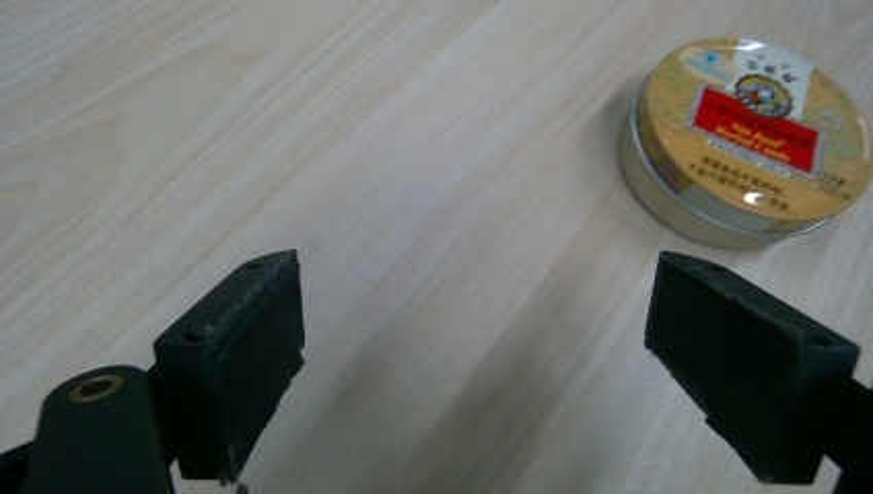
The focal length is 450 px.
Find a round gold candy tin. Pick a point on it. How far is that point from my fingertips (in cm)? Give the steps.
Where the fingertips would meet: at (474, 276), depth ≈ 11.4 cm
Round gold candy tin: at (744, 145), depth ≈ 13.4 cm
Ahead = object depth - fingertip depth = 13.4 - 11.4 = 2.0 cm
Right of the fingertips ≈ 8.4 cm
Down from the fingertips ≈ -3.8 cm
Straight-line distance = √(ahead² + right² + down²) = √(2.0² + 8.4² + (-3.8)²) = 9.4 cm
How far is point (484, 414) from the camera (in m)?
0.124
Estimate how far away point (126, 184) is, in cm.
14.6
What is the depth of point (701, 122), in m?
0.137
